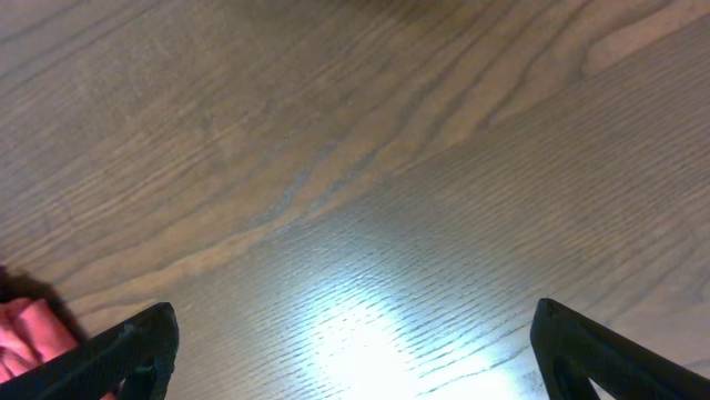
The cloth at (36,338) is located 13.1 inches from the end effector's fingertips.
